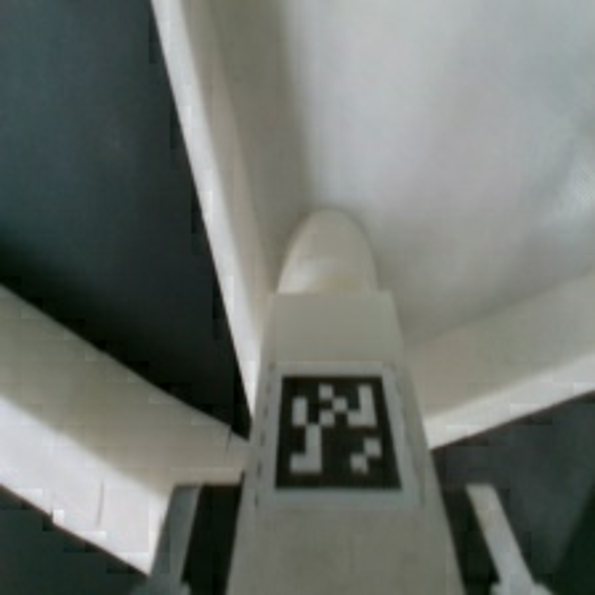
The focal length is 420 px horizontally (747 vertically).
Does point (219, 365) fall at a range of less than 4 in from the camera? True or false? False.
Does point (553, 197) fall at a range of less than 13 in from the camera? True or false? True.
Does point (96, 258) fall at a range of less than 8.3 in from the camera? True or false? True.
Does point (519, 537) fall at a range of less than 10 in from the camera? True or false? True.
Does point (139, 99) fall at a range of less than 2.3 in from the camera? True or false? False.
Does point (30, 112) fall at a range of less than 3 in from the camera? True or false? False.
